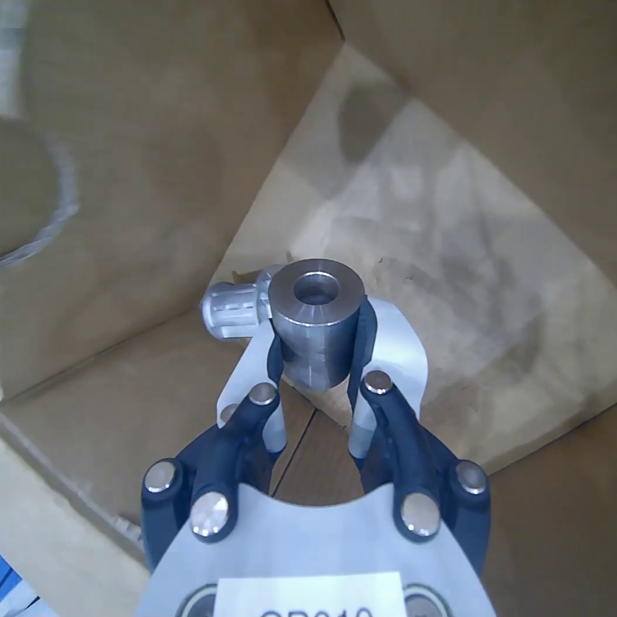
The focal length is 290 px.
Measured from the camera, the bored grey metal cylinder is 4.9 inches away.
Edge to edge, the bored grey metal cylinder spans 1.3 inches.
